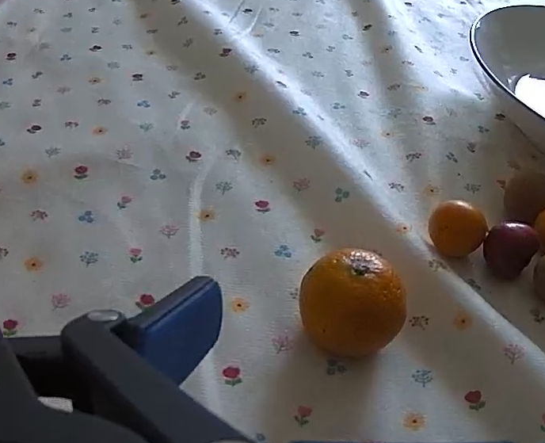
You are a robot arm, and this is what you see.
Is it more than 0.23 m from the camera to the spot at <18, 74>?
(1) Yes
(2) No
(1)

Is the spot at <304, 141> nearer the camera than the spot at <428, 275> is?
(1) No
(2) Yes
(1)

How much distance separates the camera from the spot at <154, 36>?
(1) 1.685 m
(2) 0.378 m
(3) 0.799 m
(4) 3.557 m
(2)

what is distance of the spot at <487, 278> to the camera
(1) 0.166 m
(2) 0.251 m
(2)

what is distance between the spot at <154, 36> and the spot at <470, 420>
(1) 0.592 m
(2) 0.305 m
(2)

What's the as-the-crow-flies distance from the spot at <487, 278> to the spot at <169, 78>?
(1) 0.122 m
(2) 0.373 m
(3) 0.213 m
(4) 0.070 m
(3)

